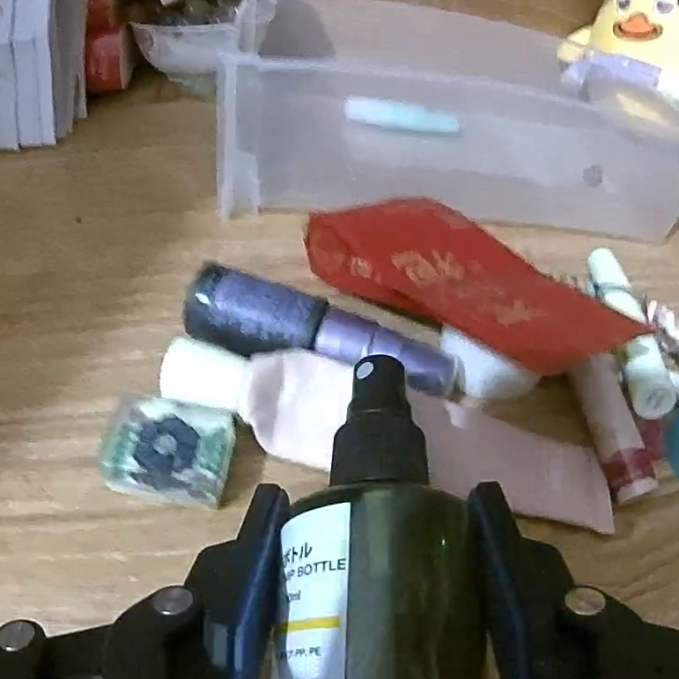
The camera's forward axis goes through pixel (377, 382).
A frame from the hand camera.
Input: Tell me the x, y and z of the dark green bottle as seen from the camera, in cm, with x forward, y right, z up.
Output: (8.0, 0.0, -4.5)
